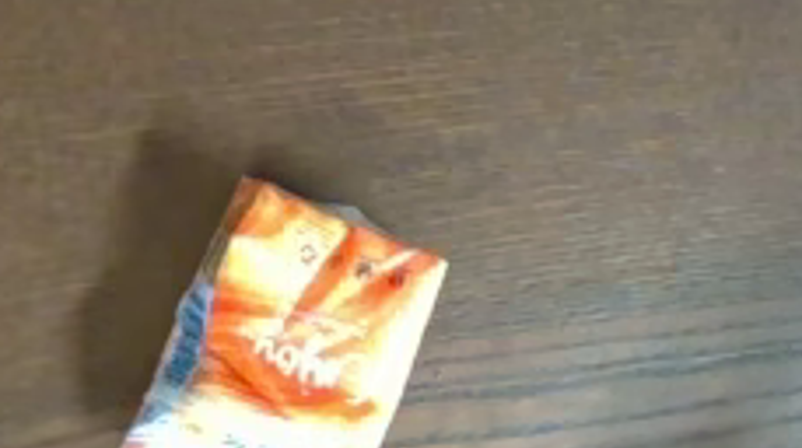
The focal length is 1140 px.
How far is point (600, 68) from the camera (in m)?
0.31
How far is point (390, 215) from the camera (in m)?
0.30
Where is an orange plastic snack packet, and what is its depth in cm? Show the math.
Location: (306, 309)
Opposite edges: (181, 312), (397, 403)
Apparent span = sqrt((397 - 181)**2 + (403 - 312)**2) = 234 px
Real span ~ 5.4 cm
Distance = focal length * real span / apparent span = 1140 * 5.4 / 234 = 26.3 cm
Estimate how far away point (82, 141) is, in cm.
27.8
